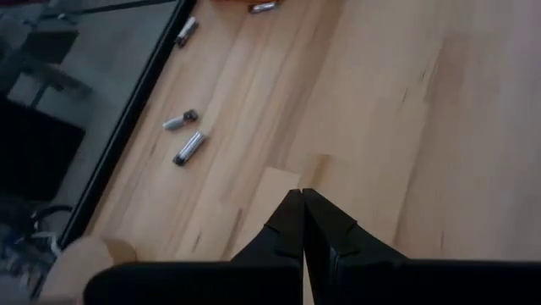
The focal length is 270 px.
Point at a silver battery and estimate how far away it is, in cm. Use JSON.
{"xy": [198, 138], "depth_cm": 33.5}
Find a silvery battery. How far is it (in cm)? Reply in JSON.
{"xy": [192, 24], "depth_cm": 43.0}
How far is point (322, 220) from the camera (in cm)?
7.7
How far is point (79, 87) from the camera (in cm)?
243.2
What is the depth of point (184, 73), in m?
0.409
